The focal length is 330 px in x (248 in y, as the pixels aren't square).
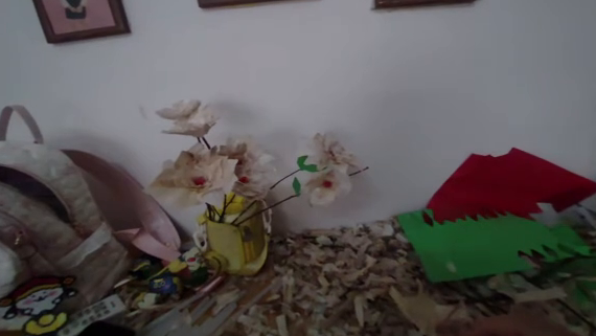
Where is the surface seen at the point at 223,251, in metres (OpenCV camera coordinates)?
(-0.115, 0.167, 0.577)

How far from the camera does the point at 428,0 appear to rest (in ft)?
1.42

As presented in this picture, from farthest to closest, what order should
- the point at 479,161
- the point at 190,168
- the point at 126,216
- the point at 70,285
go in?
the point at 126,216
the point at 479,161
the point at 70,285
the point at 190,168

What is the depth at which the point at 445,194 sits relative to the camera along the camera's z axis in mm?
605

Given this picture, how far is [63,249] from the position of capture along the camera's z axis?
0.51 meters

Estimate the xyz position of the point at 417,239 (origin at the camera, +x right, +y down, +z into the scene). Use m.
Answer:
(0.191, 0.146, 0.572)

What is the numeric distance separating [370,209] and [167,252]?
37.6 centimetres

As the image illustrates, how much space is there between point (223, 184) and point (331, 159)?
140 mm

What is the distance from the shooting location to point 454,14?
0.44 metres

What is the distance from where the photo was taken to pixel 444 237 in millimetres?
566

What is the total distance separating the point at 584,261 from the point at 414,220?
22.7 cm

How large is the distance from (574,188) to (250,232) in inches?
22.05

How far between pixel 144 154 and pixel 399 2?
1.907 feet

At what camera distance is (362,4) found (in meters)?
0.45

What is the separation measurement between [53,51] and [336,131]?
0.55m

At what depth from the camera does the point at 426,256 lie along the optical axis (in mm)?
540

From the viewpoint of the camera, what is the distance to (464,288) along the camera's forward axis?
0.51 metres

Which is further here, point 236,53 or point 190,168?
point 236,53

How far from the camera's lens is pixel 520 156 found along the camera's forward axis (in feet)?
1.86

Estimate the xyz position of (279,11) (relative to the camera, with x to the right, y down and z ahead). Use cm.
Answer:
(-3.1, -33.3, 47.0)

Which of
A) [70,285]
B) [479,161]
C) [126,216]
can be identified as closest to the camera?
[70,285]

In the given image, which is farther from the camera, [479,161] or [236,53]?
[479,161]
